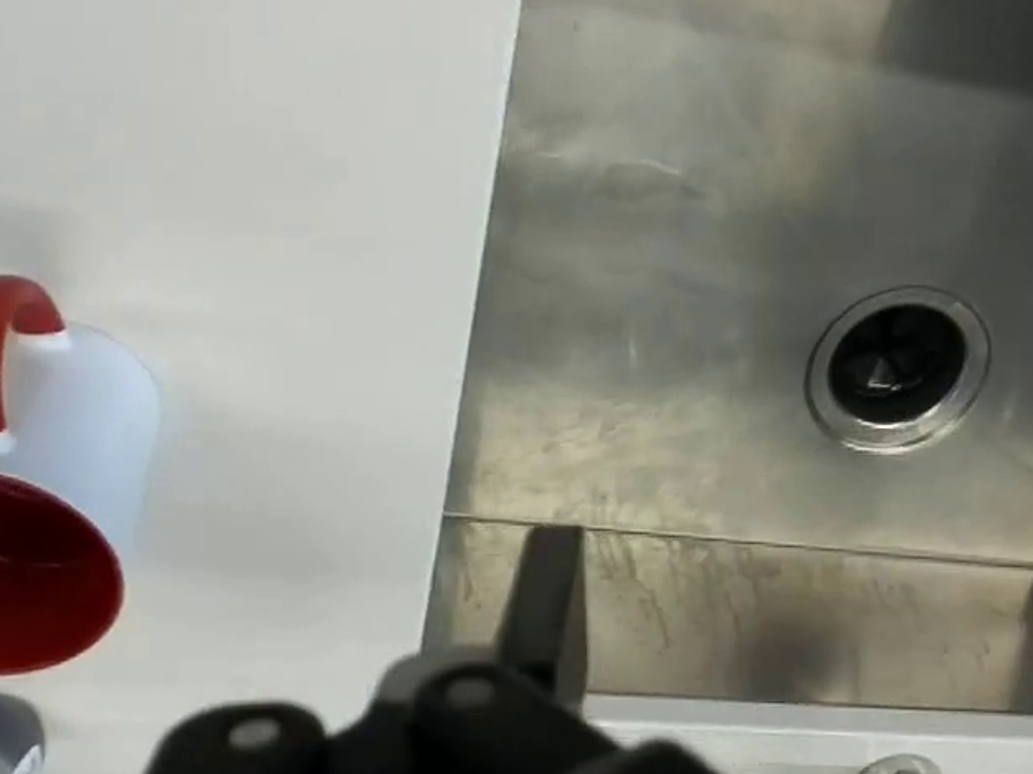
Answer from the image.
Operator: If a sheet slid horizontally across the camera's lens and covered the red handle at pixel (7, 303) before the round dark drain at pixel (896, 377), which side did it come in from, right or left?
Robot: Left.
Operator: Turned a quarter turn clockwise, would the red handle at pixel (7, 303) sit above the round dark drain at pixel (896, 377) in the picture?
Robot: Yes.
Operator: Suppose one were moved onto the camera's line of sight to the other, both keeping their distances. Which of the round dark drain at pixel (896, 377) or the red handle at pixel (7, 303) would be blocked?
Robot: The round dark drain.
